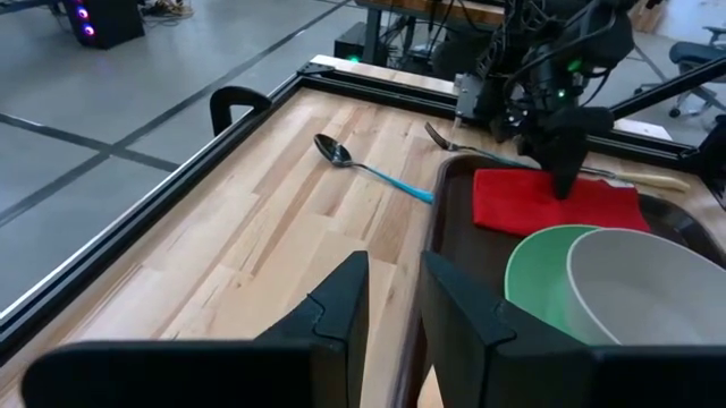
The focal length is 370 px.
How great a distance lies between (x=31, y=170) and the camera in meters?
1.84

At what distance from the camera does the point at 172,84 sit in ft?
8.85

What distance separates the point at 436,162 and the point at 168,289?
0.40 m

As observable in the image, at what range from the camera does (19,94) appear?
94.21 inches

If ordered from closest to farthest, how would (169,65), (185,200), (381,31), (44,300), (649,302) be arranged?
(44,300) < (649,302) < (185,200) < (381,31) < (169,65)

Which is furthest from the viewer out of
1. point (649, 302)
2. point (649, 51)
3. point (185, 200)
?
point (649, 51)

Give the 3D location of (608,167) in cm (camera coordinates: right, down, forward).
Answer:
(40.2, -6.7, 60.4)

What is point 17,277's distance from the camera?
4.507ft

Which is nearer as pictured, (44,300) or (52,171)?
(44,300)

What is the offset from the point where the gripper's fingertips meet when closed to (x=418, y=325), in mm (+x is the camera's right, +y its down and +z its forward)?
(38, 89, 226)

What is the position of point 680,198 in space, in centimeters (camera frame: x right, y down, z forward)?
(48.2, -1.3, 55.7)

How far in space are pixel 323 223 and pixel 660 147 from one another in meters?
0.61

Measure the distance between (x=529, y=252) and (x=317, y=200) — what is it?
10.31 inches

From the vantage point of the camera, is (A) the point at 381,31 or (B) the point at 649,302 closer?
(B) the point at 649,302

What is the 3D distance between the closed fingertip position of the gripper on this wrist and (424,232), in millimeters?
351

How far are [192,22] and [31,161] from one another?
2527 mm

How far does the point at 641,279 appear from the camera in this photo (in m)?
0.38

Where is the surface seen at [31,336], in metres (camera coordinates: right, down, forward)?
(-0.284, 0.109, 0.309)

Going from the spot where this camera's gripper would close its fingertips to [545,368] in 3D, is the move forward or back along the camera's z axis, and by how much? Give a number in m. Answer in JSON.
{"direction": "back", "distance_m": 0.064}

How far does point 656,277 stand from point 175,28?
4289 mm

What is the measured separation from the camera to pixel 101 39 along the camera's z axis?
10.112 feet

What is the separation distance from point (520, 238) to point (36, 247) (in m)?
1.85

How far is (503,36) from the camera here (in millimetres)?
572

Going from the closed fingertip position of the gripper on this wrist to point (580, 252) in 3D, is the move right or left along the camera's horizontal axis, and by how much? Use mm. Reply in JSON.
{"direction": "right", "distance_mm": 204}

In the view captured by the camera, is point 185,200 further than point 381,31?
No

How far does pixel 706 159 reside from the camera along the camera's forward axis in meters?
0.59

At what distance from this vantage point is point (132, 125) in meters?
2.23
